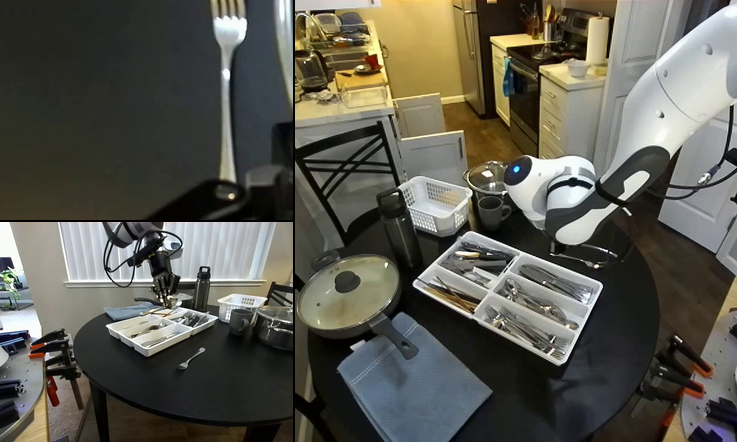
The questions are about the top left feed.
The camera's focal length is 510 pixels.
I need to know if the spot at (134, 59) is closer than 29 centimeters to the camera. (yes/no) No
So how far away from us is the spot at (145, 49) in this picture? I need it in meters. 0.401 meters
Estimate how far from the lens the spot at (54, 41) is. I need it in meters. 0.453 meters
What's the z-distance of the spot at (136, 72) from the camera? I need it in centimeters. 40.7 centimeters
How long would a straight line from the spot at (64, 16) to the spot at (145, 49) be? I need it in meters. 0.086 meters
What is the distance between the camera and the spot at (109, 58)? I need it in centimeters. 42.1 centimeters
